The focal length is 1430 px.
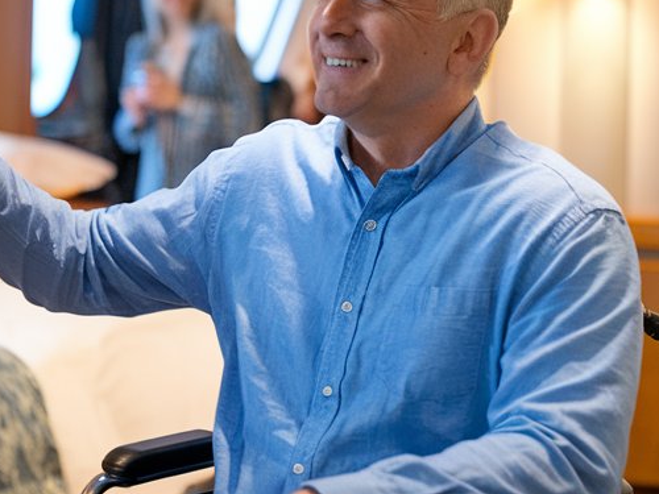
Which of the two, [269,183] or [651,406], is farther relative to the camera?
[651,406]

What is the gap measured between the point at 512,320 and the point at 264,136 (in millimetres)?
457

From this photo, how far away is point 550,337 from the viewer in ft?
5.26

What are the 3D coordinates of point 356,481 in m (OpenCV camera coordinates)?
(0.03, 0.24, 1.47)

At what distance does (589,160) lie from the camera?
172 inches

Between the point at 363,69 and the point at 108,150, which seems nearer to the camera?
the point at 363,69

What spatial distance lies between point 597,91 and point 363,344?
2.81m

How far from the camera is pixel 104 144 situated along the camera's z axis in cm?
785

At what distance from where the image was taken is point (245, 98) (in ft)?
17.0

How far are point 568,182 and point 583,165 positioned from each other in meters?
2.69

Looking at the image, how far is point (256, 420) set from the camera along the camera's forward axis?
1744 mm

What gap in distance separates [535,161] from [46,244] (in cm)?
62

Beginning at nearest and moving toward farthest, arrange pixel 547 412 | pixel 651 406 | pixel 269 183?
1. pixel 547 412
2. pixel 269 183
3. pixel 651 406

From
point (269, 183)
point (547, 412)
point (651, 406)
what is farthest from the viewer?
point (651, 406)

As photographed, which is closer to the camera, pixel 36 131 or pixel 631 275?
pixel 631 275

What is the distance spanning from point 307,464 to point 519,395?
0.87 feet

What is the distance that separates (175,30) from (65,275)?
376 cm

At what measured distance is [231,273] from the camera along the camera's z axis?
5.99 ft

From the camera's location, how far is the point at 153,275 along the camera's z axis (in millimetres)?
1904

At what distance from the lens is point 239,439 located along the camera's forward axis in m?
1.79

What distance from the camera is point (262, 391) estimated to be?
1.74m

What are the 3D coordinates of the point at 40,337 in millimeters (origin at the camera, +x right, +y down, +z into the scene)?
(-645, 203, 3187)

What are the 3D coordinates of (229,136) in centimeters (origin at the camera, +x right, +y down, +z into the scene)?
(-36, -40, 520)
